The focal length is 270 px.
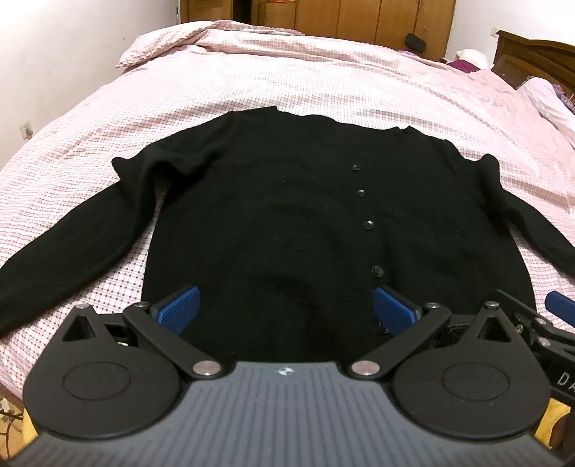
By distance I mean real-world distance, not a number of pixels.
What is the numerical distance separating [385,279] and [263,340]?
0.121m

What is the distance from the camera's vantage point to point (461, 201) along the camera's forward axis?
318mm

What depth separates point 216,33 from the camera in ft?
2.736

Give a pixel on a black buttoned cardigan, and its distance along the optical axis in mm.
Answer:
(287,215), 275 mm

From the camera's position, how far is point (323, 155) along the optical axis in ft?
1.187

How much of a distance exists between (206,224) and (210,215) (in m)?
0.012

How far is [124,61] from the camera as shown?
757mm

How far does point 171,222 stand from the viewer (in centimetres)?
25.7

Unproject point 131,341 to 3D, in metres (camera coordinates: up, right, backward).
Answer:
(-0.044, -0.059, -0.083)

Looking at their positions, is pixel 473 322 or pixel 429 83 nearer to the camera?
pixel 473 322

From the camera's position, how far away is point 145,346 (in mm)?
74

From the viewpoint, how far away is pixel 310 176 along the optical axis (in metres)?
0.322

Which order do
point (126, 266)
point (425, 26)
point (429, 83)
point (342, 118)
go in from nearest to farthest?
point (126, 266), point (342, 118), point (429, 83), point (425, 26)

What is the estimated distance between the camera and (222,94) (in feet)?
1.655

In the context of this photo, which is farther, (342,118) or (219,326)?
(342,118)

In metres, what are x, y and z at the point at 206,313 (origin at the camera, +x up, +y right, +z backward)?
(-0.068, -0.063, -0.199)

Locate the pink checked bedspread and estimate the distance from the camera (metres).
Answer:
(323, 79), 0.631 metres

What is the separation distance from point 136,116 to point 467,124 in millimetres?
759

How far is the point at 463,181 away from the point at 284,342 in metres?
0.357
